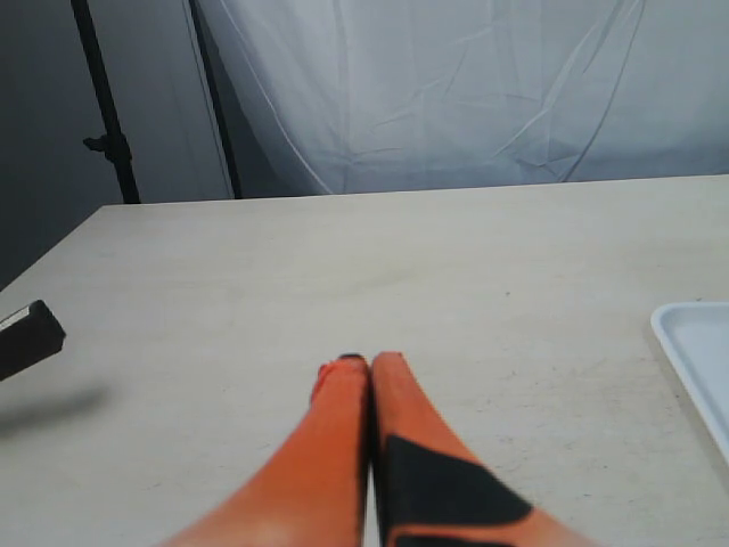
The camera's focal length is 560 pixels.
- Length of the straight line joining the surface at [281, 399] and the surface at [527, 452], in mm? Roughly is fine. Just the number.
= 172
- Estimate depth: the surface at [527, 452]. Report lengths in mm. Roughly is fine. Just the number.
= 350
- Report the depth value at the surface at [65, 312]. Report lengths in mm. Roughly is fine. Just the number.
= 534
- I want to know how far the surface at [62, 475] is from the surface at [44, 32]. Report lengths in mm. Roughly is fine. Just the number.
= 911
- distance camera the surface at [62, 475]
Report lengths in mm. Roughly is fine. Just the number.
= 362
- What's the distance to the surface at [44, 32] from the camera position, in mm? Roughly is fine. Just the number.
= 1005
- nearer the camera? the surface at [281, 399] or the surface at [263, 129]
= surface at [281, 399]
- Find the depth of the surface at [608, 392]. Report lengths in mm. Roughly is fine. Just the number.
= 391
